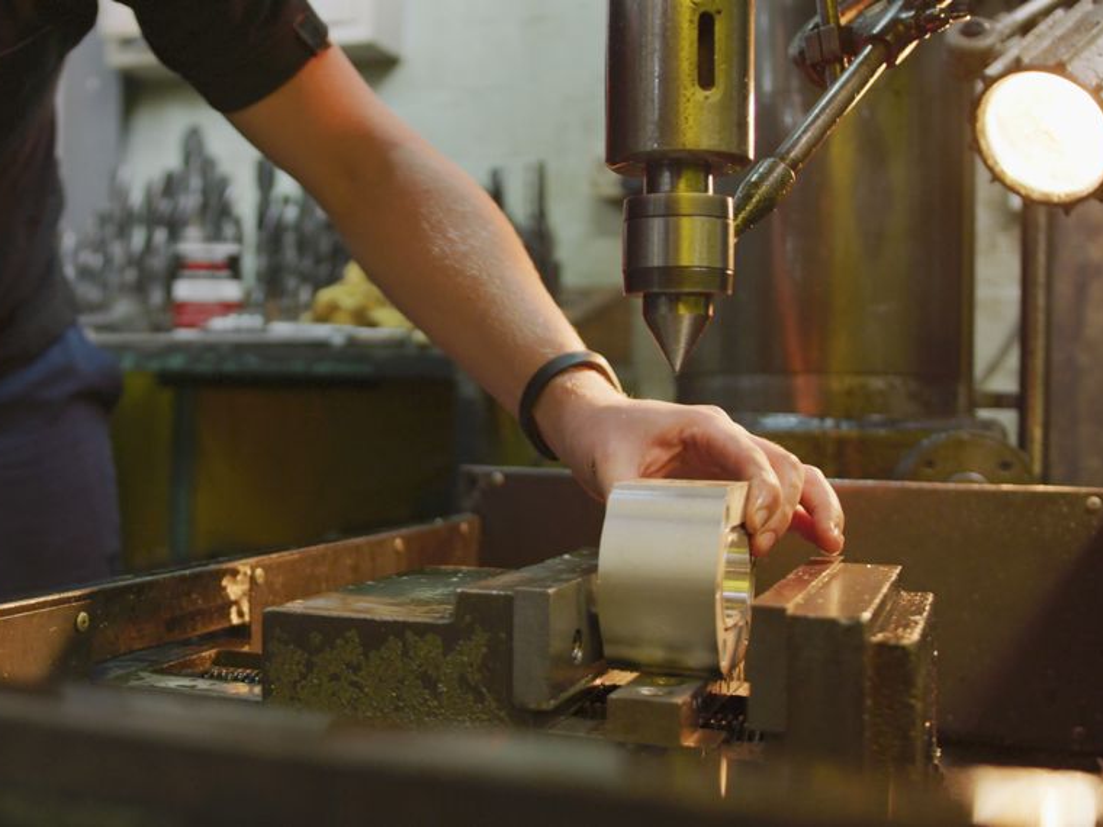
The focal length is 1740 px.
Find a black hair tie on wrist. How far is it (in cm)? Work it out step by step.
Pixel: (546, 379)
Edge pixels: (524, 434), (592, 351)
Span in pixels = sqrt((592 - 524)^2 + (434 - 351)^2) = 107 px
True span ≈ 6.2 cm
Distance = focal length * true span / span in pixels = 1740 * 6.2 / 107 = 100.8 cm
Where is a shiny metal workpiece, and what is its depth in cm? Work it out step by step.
Pixel: (675, 576)
Edge pixels: (672, 479), (677, 672)
Span in pixels = sqrt((677 - 672)^2 + (672 - 479)^2) = 193 px
True span ≈ 8.4 cm
Distance = focal length * true span / span in pixels = 1740 * 8.4 / 193 = 75.7 cm
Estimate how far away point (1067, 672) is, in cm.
102.1
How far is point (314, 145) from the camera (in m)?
1.13
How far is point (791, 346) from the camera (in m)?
1.47
